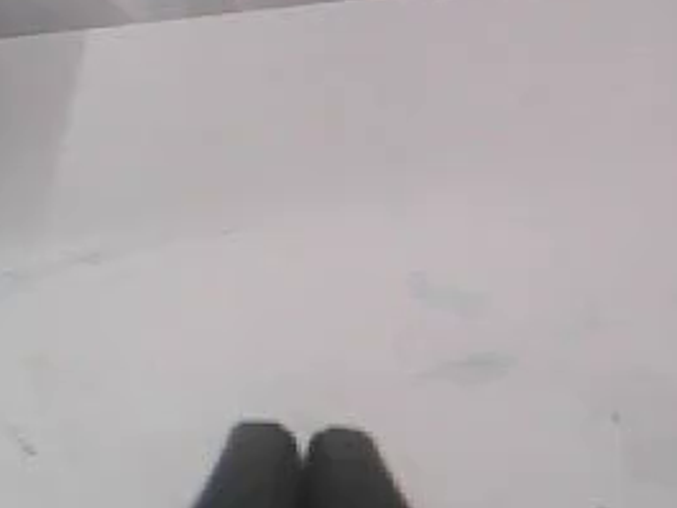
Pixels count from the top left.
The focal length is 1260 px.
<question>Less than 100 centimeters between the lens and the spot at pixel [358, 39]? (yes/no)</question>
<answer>yes</answer>
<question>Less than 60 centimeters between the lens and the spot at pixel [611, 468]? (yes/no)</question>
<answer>yes</answer>
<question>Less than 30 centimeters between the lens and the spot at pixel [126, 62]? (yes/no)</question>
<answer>no</answer>
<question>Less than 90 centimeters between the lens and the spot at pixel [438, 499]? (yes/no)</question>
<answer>yes</answer>
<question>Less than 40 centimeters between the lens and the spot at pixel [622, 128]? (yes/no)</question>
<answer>no</answer>
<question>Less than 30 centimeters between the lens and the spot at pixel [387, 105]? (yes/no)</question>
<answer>no</answer>
